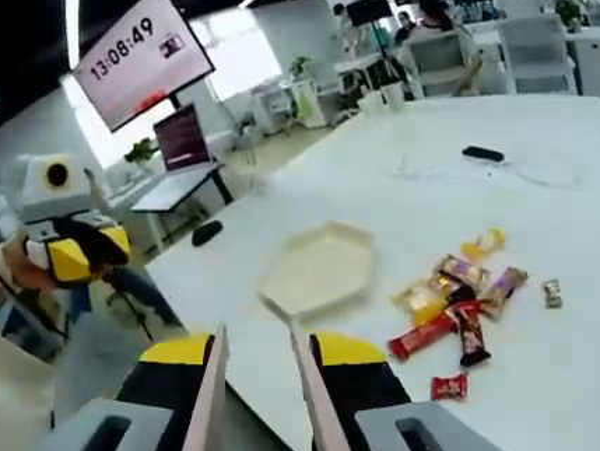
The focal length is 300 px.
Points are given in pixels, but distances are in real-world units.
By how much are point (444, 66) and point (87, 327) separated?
2.291 metres

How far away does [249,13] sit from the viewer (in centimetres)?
455.0

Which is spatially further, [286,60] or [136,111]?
[286,60]

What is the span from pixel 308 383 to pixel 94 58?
3.978 ft

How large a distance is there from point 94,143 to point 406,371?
4.670 meters

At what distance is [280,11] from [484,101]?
5.651m

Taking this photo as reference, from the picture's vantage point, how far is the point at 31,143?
2.882m

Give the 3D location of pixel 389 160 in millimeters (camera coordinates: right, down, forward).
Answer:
(248, -172, 773)

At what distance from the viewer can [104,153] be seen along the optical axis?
359.7 centimetres

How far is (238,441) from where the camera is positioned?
305 mm

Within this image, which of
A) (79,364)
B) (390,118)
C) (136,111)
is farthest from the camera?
(390,118)

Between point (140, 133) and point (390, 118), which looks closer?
point (390, 118)

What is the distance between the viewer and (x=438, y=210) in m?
0.523

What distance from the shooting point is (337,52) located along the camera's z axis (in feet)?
18.793

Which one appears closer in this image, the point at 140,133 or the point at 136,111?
the point at 136,111

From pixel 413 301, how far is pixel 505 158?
444 mm

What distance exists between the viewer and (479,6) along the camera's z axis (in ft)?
12.525

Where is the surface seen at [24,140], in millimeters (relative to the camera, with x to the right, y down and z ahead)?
(-4018, -1155, 2801)

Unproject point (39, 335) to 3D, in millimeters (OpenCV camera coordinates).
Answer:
(-2011, 962, 1557)

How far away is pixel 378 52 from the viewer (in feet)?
11.850

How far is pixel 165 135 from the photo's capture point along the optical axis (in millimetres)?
1076

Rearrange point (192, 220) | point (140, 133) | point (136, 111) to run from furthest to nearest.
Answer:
point (140, 133), point (192, 220), point (136, 111)

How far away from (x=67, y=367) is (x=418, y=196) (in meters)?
0.651
